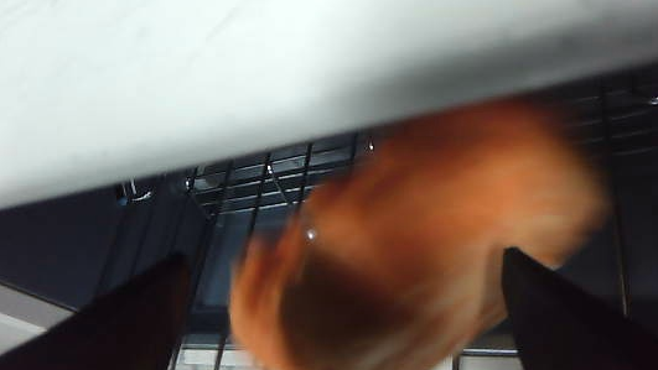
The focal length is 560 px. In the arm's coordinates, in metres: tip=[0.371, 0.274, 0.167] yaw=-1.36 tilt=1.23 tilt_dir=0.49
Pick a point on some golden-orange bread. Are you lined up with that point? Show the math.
Golden-orange bread: at (377, 281)
Spot straight below the gripper: (348, 268)
Gap right in the picture: about -0.001 m
Gap up in the picture: about 0.002 m
Picture right, in the arm's axes = (cos(yaw), sin(yaw)) = (cos(-1.36), sin(-1.36)) = (0.209, -0.978)
Picture up, in the arm's axes = (-sin(yaw), cos(yaw)) = (0.978, 0.209)
Move = gap right * picture right + gap up * picture up = -0.001 * (0.209, -0.978) + 0.002 * (0.978, 0.209) = (0.002, 0.001) m
Target = tip + move = (0.371, 0.274) + (0.002, 0.001) = (0.373, 0.275) m
Distance to move = sqrt(0.002^2 + 0.001^2) = 0.002 m
Lined up (within 0.02 m)? 0.002 < 0.02, so yes
